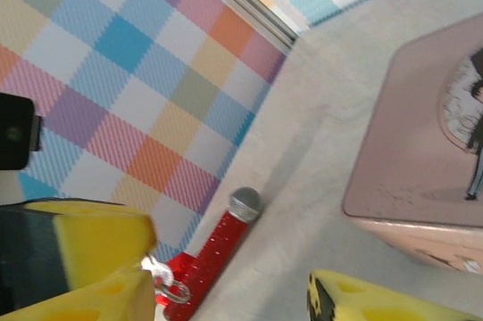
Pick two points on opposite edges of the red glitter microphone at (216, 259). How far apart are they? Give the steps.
Real span ≈ 4.1 cm
Edge pixels: (202, 250), (225, 265)
Apparent span = √((225 - 202)² + (265 - 250)²) = 27 px
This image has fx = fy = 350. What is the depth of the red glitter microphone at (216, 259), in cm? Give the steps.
Distance = focal length × real span / apparent span = 350 × 4.1 / 27 = 53.1 cm
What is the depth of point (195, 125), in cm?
75.5
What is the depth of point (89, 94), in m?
0.661
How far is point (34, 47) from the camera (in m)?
0.621
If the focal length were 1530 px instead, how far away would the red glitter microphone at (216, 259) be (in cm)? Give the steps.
Distance = focal length × real span / apparent span = 1530 × 4.1 / 27 = 232.3 cm
